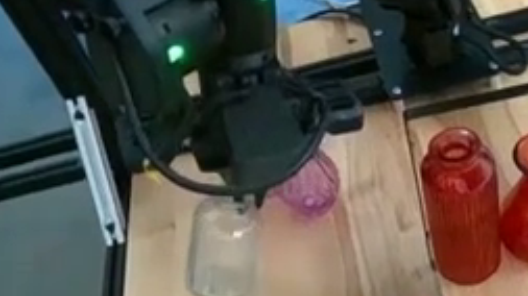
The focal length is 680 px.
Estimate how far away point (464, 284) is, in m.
0.53
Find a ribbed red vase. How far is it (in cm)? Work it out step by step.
Position in the image: (462, 194)
Edges: (427, 210), (497, 202)
Span in pixels = √((497 − 427)² + (210 − 202)²) = 70 px
Real span ≈ 4.9 cm
Depth = focal length × real span / span in pixels = 680 × 4.9 / 70 = 47.6 cm
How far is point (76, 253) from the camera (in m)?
1.85
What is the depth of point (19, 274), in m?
1.85
